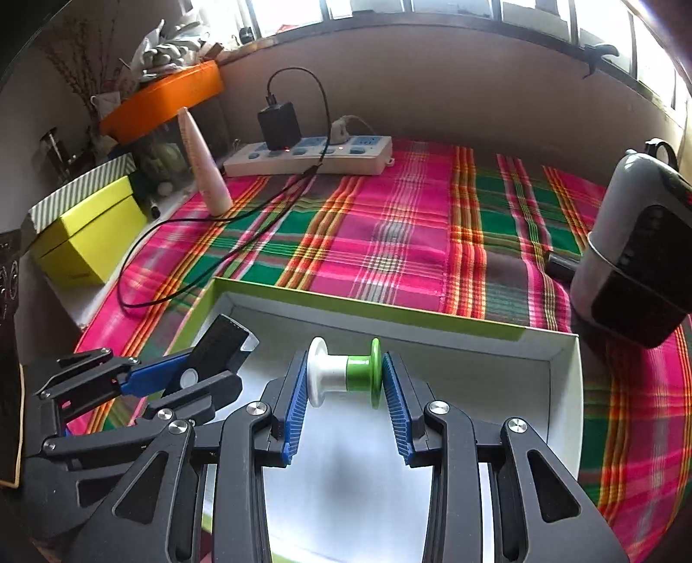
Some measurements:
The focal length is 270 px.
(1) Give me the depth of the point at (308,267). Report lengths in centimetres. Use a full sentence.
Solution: The distance between the lens and the point at (308,267) is 21.5 centimetres.
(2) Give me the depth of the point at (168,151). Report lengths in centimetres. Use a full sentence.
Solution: The distance between the lens and the point at (168,151) is 34.9 centimetres.
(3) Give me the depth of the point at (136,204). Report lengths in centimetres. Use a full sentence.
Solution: The distance between the lens and the point at (136,204) is 33.0 centimetres.
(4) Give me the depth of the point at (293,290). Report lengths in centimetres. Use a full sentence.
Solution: The distance between the lens and the point at (293,290) is 15.6 centimetres.
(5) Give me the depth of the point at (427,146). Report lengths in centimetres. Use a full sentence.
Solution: The distance between the lens and the point at (427,146) is 33.5 centimetres.
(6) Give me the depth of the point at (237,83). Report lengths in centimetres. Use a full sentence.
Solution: The distance between the lens and the point at (237,83) is 37.6 centimetres.
